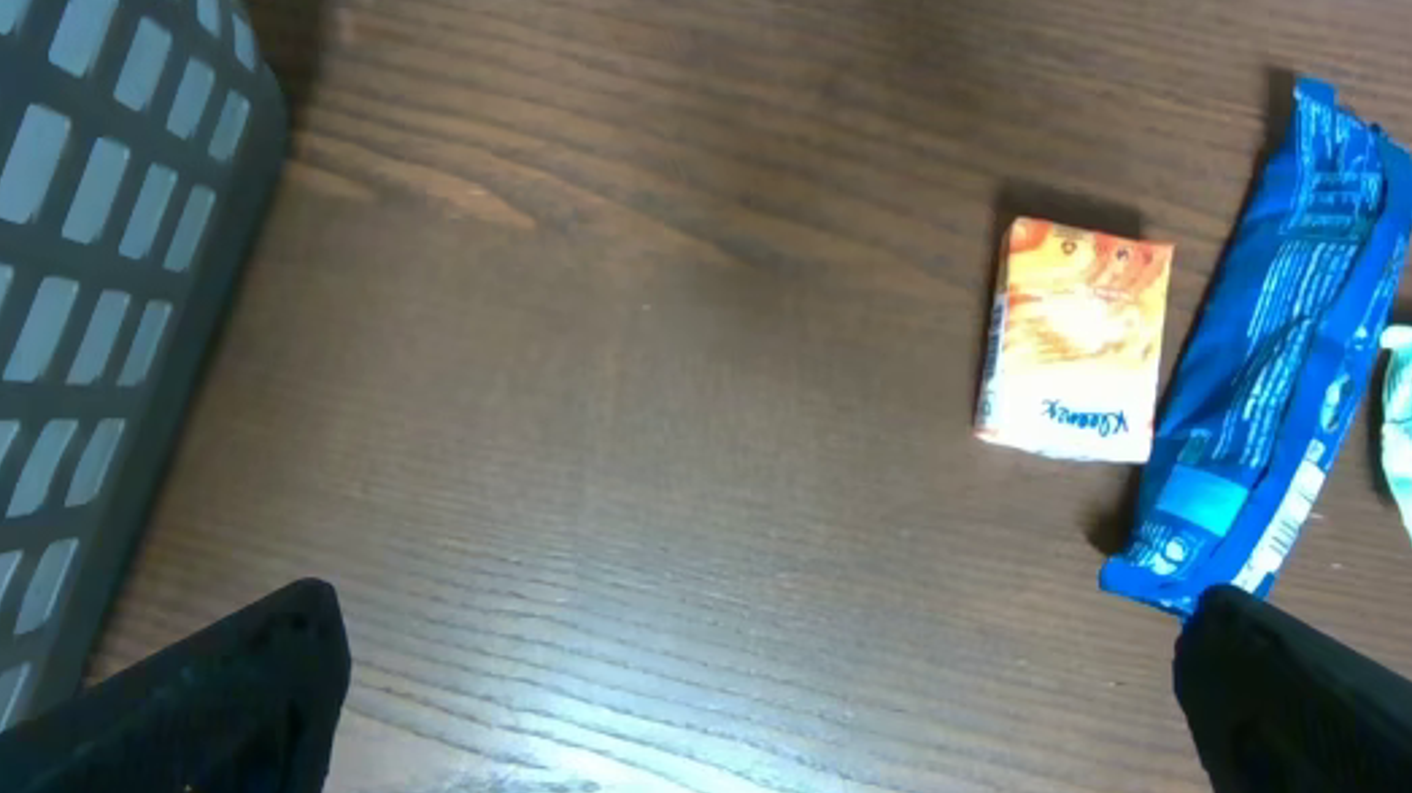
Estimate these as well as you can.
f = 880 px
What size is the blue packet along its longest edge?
Judging from the image, the blue packet is about 7 inches long.
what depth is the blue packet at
The distance from the camera to the blue packet is 11 inches.
